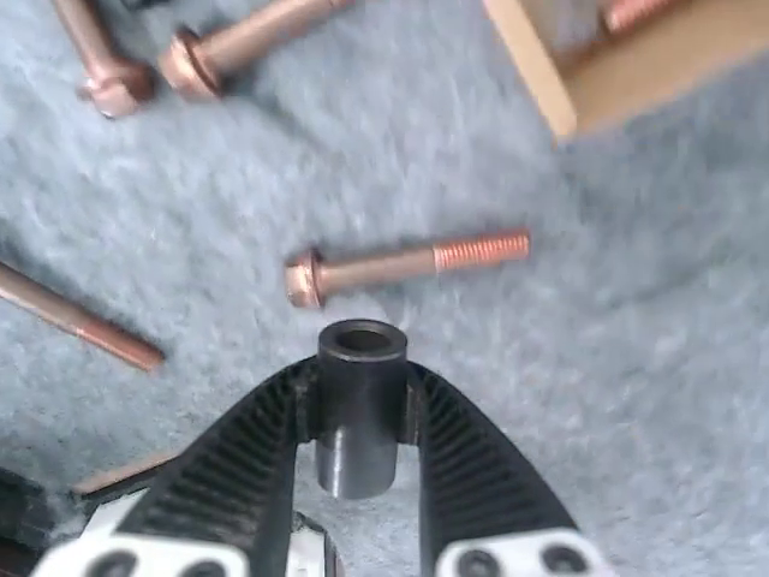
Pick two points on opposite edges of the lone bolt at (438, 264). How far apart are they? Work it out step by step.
Physical span: about 7.5 cm
Endpoints: (285, 281), (527, 255)
Apparent span = sqrt((527 - 285)^2 + (281 - 255)^2) = 243 px
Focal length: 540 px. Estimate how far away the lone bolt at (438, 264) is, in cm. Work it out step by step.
Depth = focal length * physical span / apparent span = 540 * 7.5 / 243 = 16.7 cm
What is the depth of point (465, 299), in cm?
17.3
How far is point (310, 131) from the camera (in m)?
0.154
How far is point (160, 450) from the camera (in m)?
0.210
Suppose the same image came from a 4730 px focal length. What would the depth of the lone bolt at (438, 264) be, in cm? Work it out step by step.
Depth = focal length * physical span / apparent span = 4730 * 7.5 / 243 = 146.0 cm
